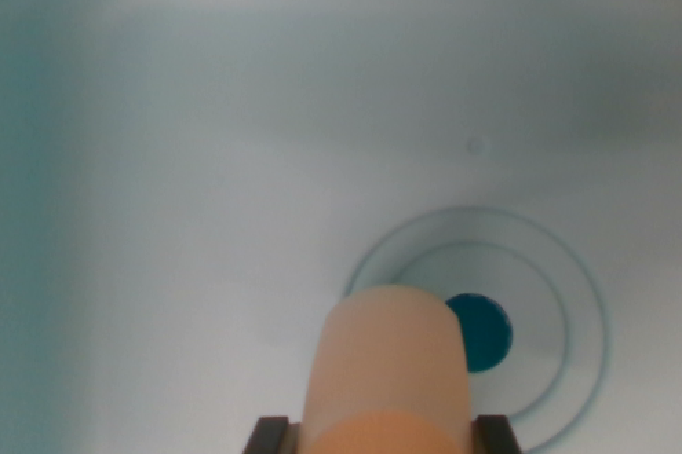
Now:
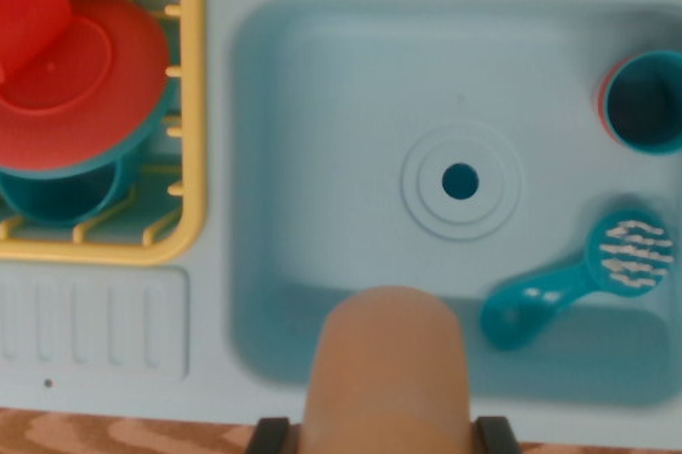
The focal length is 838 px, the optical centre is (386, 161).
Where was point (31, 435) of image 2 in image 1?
out of view
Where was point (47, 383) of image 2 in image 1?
out of view
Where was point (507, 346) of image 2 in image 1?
out of view
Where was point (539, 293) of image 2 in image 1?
out of view
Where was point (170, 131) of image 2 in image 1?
out of view
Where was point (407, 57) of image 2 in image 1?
[354, 60]
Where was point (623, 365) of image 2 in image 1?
out of view
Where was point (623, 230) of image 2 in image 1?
out of view
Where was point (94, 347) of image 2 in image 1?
out of view
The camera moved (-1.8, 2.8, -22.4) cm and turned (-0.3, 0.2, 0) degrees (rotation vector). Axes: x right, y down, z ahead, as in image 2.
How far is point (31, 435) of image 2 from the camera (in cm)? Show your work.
Same point in image 1: out of view, so can't triangulate
Depth ≈ 49.5 cm
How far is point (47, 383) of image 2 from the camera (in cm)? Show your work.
Same point in image 1: out of view, so can't triangulate
Depth ≈ 38.5 cm
